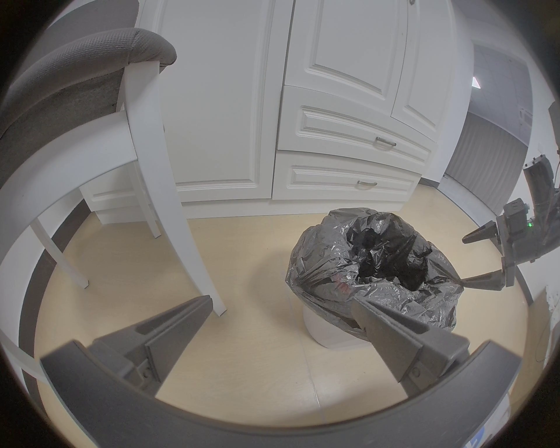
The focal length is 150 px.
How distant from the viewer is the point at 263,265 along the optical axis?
429mm

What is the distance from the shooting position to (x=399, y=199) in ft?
2.243

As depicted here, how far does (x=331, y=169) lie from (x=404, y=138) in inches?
13.48

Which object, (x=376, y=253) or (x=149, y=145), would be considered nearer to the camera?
(x=149, y=145)

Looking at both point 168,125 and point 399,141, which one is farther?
point 399,141

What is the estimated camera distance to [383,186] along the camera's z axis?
0.602m

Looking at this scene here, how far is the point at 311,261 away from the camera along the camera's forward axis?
16.3cm

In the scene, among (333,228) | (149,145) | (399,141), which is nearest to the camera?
(149,145)

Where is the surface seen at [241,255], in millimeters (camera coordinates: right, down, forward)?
(-115, 95, 445)

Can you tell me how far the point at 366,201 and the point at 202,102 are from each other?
736mm

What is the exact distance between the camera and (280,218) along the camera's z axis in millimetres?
599

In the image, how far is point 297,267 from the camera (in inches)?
6.96

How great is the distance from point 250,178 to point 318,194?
26.4 cm

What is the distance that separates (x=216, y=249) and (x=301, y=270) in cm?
35.7

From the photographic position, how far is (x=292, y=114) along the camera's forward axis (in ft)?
1.166

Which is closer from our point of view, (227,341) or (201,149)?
(227,341)

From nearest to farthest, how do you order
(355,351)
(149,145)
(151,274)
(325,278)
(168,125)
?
(149,145)
(325,278)
(355,351)
(168,125)
(151,274)

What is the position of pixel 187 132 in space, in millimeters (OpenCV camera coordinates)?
(-254, -251, 335)

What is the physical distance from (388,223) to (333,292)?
0.618ft

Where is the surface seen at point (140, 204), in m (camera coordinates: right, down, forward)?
(-0.422, -0.060, 0.354)

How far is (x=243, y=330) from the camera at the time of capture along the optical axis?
288 mm

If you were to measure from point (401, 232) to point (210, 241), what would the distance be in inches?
20.23

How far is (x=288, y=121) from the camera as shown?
36.7cm
